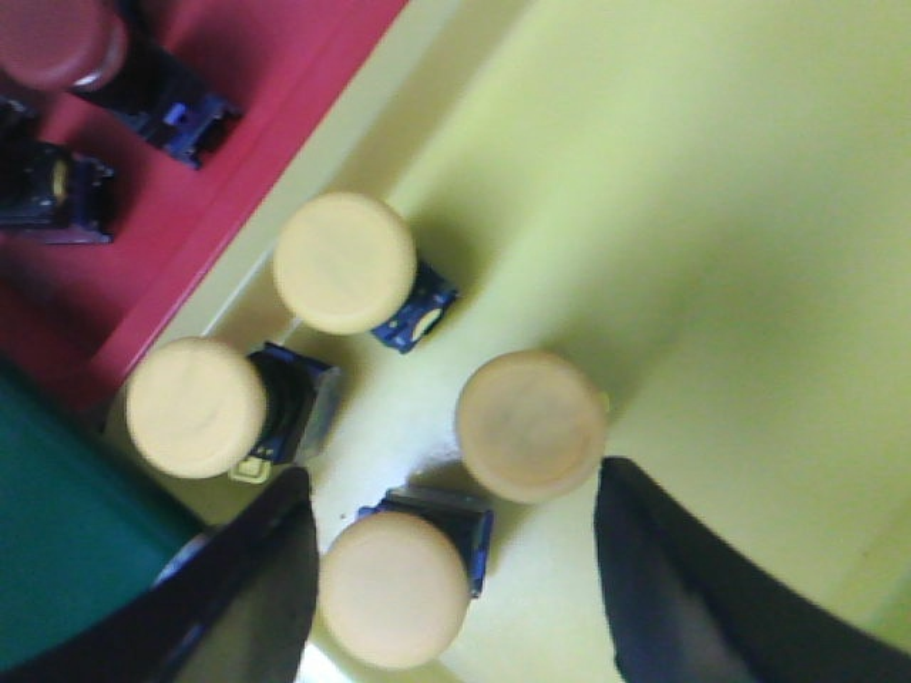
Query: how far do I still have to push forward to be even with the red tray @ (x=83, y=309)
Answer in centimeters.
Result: That'd be 15.8 centimeters.
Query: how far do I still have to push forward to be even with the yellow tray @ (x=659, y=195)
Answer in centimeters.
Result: That'd be 14.5 centimeters.
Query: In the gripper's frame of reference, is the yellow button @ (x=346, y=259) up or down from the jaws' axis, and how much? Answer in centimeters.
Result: Shift 2.3 centimeters up.
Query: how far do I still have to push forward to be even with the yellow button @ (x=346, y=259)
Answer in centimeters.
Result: That'd be 7.6 centimeters.
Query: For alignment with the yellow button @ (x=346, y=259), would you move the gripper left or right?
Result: Left.
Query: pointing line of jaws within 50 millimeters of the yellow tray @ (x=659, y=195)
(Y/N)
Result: N
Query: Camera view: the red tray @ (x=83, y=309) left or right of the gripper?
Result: My answer: left.
